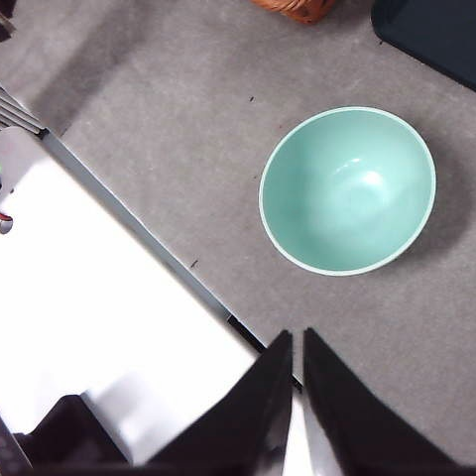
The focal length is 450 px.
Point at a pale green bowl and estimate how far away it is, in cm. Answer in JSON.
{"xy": [348, 185], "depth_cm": 35.2}
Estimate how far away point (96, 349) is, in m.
0.393
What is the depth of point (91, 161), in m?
0.452
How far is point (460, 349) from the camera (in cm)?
30.2
